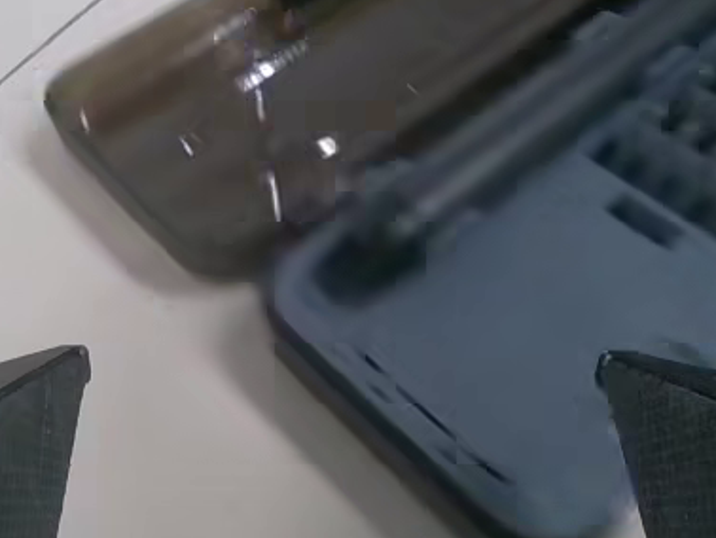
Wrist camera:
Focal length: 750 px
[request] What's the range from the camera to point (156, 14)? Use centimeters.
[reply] The camera is 22.5 cm from point (156, 14).
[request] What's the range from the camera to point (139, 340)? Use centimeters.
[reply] The camera is 15.5 cm from point (139, 340).
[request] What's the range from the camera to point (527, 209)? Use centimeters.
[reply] The camera is 15.6 cm from point (527, 209).
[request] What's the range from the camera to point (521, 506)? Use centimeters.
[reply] The camera is 11.7 cm from point (521, 506).
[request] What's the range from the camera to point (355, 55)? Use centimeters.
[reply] The camera is 20.7 cm from point (355, 55).
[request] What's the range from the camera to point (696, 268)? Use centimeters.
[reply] The camera is 14.8 cm from point (696, 268).
